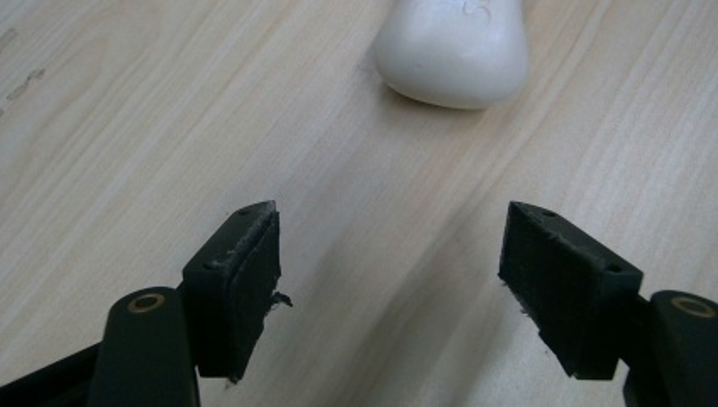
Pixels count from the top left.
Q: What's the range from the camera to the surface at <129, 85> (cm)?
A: 15.2
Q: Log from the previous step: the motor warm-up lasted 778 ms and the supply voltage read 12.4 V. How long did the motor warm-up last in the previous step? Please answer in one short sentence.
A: The motor warm-up lasted 778 ms.
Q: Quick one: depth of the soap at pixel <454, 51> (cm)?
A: 11.4
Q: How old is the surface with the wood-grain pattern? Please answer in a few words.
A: Its age cannot be determined.
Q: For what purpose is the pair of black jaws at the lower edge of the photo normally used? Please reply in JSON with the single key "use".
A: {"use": "grasping and holding objects"}
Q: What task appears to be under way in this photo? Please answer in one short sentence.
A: An open gripper appears to be approaching a smooth, white, rounded object, probably to pick it up.
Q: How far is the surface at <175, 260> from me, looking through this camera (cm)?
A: 13.4
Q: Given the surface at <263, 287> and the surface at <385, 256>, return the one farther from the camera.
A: surface at <385, 256>
